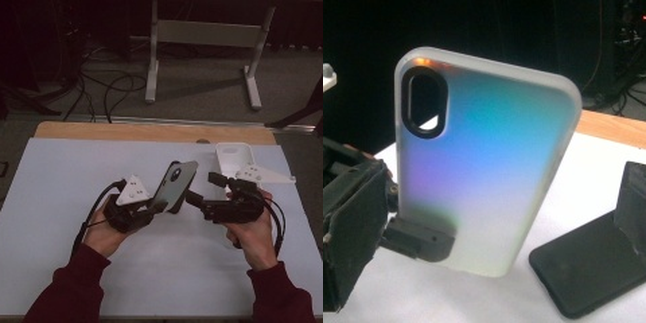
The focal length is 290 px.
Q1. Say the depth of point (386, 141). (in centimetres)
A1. 126.6 cm.

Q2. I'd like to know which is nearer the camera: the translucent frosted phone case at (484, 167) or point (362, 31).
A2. The translucent frosted phone case at (484, 167).

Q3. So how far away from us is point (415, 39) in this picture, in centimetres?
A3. 123.6 cm.

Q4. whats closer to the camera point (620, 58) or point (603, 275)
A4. Point (603, 275).

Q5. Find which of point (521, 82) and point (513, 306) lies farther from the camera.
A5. Point (513, 306).

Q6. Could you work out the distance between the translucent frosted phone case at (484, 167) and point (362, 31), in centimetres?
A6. 112.2 cm.

